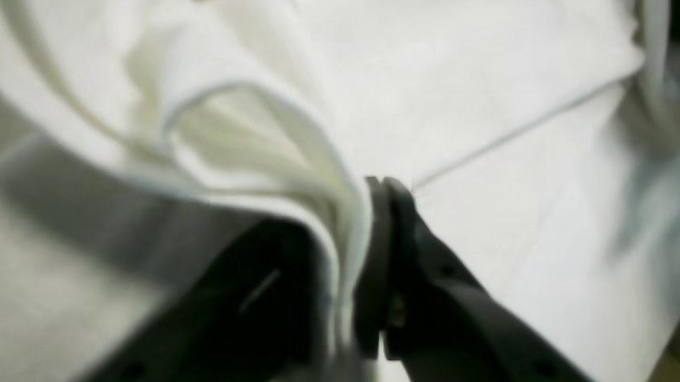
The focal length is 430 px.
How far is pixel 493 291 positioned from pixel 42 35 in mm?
159

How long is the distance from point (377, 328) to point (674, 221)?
214 mm

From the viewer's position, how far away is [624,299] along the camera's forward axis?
7.89 inches

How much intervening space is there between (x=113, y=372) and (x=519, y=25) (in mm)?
187

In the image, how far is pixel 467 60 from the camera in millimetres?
170

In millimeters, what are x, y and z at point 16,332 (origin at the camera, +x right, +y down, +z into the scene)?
(-71, 31, 91)

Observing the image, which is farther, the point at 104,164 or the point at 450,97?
the point at 450,97

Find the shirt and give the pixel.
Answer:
(226, 124)

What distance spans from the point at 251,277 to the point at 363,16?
0.10 metres

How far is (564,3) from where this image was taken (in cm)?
19.1

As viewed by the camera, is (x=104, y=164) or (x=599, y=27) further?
(x=599, y=27)

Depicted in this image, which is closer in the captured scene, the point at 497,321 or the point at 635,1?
the point at 497,321

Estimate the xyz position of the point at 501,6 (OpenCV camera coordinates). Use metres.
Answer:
(0.066, -0.074, 0.180)

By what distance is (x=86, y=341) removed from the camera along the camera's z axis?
3.74 inches

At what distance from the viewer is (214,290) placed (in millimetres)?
78

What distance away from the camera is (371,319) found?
0.10 meters

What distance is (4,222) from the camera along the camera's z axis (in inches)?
3.66

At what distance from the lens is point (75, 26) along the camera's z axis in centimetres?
10.3
